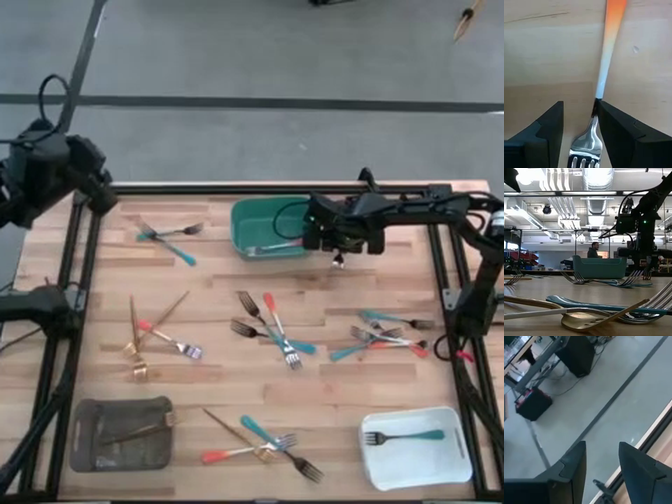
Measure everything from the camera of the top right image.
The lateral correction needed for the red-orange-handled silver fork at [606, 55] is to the right.
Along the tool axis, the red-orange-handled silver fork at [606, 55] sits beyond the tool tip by 2.2 cm.
